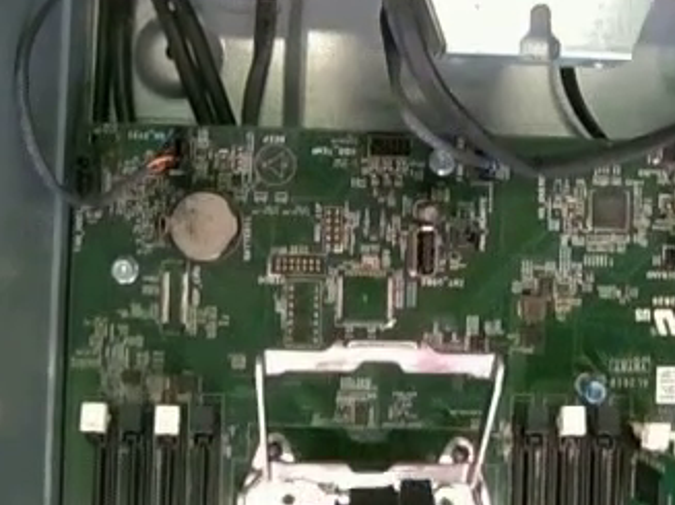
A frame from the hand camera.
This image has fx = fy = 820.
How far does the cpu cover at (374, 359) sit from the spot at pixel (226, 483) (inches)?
roughly 2.3 inches
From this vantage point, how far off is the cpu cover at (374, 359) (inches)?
roughly 9.8 inches
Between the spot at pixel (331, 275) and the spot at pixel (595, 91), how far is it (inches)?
roughly 4.1 inches
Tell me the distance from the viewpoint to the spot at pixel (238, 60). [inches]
roughly 10.3 inches
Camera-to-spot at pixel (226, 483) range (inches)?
roughly 9.9 inches
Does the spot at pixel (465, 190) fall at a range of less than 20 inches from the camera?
yes
